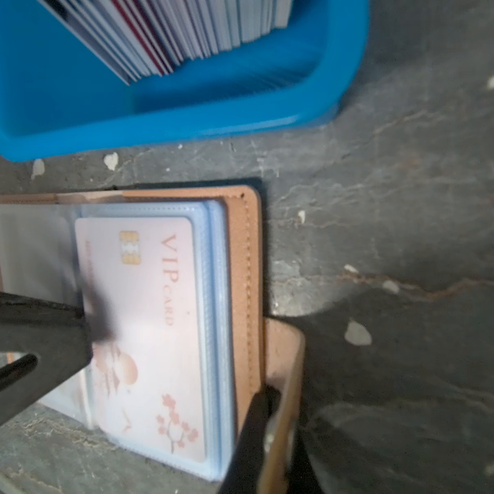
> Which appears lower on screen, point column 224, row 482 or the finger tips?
Point column 224, row 482 is lower in the image.
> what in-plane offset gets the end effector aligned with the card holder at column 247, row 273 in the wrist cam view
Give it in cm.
Just 0.9cm to the left and 4.0cm up.
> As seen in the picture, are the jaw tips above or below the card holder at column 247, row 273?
The jaw tips appear below the card holder at column 247, row 273 in the picture.
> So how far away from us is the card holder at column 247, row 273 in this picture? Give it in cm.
That's 9.0cm.
